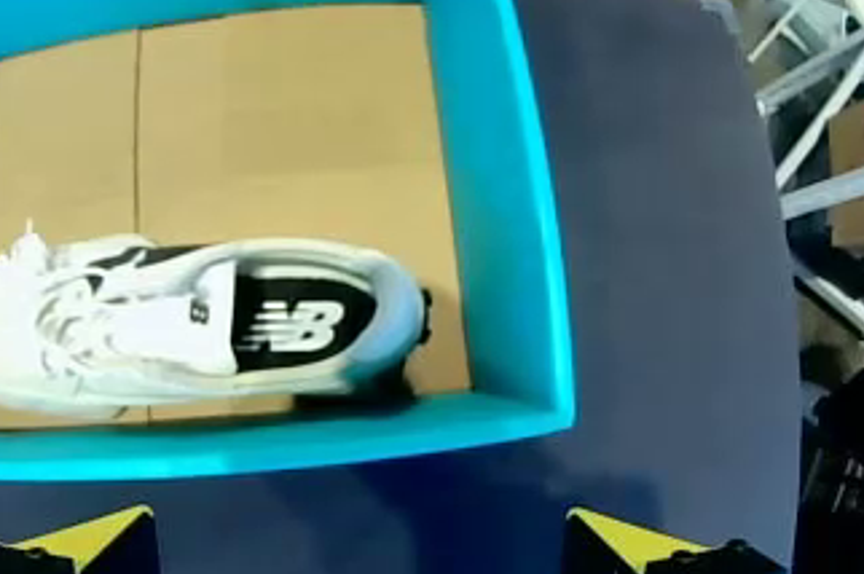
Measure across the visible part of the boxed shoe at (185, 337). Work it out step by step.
Actual size ≈ 7.6 cm
Endpoints: (184, 404), (188, 246)
Apparent size = sqrt((188 - 184)^2 + (404 - 246)^2) = 158 px
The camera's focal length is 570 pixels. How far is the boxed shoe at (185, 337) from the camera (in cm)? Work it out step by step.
Distance from the camera = focal length * actual size / apparent size = 570 * 7.6 / 158 = 27.4 cm
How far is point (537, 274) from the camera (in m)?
0.24
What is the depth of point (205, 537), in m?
0.34
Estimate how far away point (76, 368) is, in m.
0.26
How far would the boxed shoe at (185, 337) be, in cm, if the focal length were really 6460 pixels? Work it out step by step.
Distance from the camera = focal length * actual size / apparent size = 6460 * 7.6 / 158 = 310.7 cm
